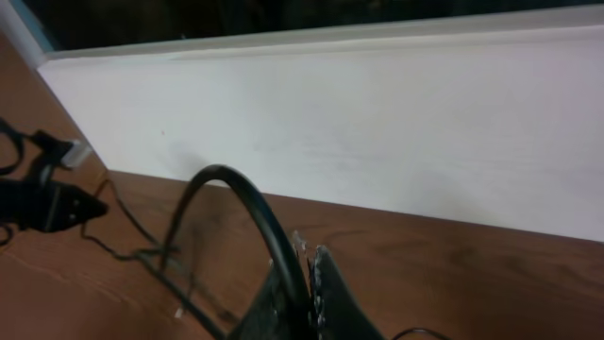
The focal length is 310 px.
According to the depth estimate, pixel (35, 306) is 639 millimetres from the camera.
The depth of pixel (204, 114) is 692 millimetres.
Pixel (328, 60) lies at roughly 506 millimetres from the camera.
